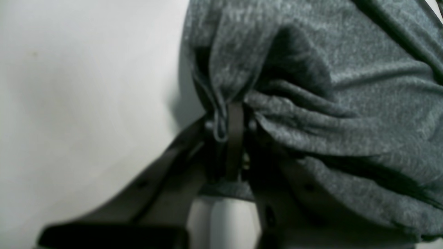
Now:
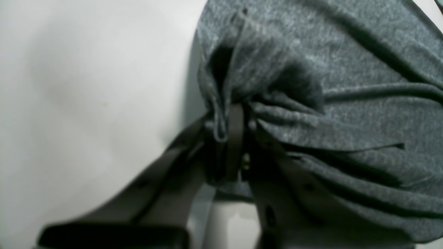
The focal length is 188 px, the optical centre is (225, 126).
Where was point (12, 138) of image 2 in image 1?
out of view
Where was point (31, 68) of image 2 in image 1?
out of view
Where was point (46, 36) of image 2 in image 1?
out of view
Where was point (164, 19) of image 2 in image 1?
out of view
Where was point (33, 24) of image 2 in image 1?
out of view
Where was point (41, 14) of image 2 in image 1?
out of view
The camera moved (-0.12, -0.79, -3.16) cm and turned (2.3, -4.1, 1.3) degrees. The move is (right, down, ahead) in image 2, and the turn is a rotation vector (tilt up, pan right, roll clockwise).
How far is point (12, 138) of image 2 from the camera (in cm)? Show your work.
Match in image 1: out of view, so can't triangulate
Depth by eye ≈ 13.0 cm
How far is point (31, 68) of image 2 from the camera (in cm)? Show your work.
Match in image 1: out of view, so can't triangulate
Depth by eye ≈ 13.6 cm
